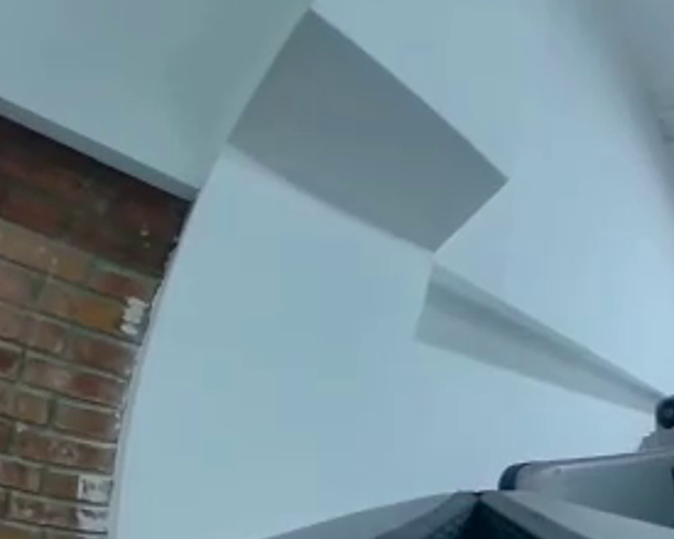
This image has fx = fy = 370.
Is distance camera to the plain white wall at (349, 403) smaller than 1 m? Return a boolean.
Answer: True
Is distance camera to the spot at pixel (459, 45) smaller than 0.4 m? Return a boolean.
Answer: False
Is distance camera to the spot at pixel (207, 415) smaller than 0.8 m? Return a boolean.
Answer: True
Is distance camera to the spot at pixel (246, 197) smaller than 1 m? Return a boolean.
Answer: True
Is distance camera to the spot at pixel (501, 371) smaller than 2 m? Return a boolean.
Answer: True
